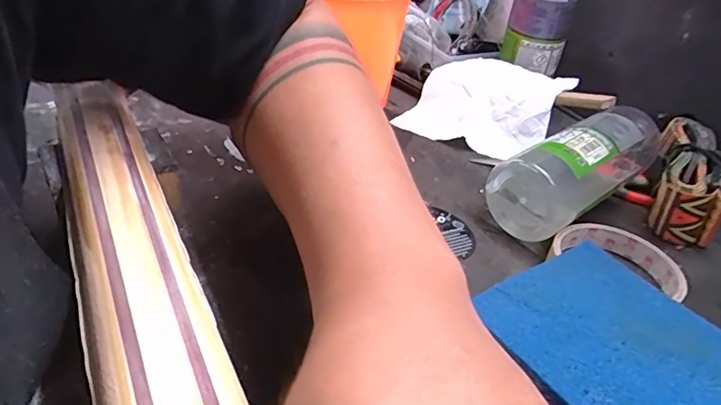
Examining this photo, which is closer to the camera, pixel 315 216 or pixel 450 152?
pixel 315 216

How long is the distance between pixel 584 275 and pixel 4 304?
262 mm

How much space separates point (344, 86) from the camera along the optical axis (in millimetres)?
284

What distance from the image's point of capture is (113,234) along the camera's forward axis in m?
0.234

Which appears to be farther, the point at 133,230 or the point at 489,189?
the point at 489,189

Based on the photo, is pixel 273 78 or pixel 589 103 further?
pixel 589 103

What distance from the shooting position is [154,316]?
203mm

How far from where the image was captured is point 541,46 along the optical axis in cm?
53.3

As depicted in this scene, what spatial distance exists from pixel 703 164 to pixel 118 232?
0.410 metres

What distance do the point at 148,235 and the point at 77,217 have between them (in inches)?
1.72

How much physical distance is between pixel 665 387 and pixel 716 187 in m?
0.214

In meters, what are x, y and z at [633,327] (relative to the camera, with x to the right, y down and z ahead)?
(0.128, 0.059, 0.231)

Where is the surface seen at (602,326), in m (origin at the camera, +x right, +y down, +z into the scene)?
(0.113, 0.058, 0.231)

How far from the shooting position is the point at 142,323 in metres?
0.200

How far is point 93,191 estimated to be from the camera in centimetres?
25.8

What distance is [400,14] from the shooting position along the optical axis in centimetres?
48.9

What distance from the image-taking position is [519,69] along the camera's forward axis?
0.517m

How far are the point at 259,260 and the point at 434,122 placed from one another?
29.0cm

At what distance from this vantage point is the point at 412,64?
0.610 metres

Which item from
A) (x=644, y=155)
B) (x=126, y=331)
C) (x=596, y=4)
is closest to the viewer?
(x=126, y=331)

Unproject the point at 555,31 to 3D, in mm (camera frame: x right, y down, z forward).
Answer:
(225, -198, 571)

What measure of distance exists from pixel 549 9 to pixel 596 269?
340 millimetres

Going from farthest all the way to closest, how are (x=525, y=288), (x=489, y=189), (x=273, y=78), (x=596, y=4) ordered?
(x=596, y=4)
(x=489, y=189)
(x=273, y=78)
(x=525, y=288)
